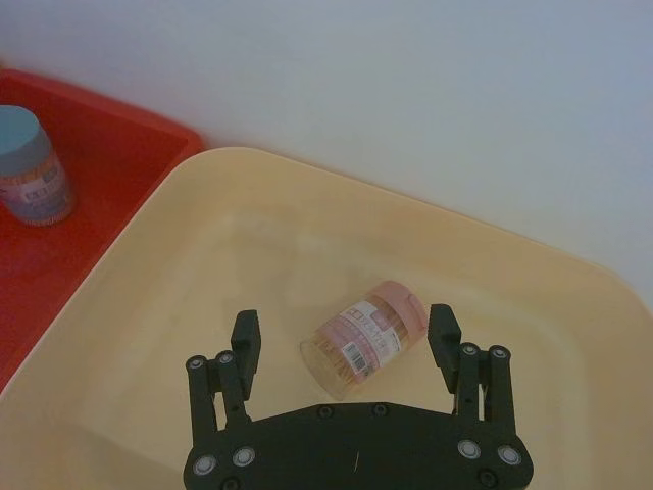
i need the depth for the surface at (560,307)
30.3 cm
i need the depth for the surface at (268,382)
28.0 cm
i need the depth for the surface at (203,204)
31.6 cm
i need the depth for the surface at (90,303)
22.3 cm
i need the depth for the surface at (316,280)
32.8 cm
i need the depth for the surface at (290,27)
23.0 cm
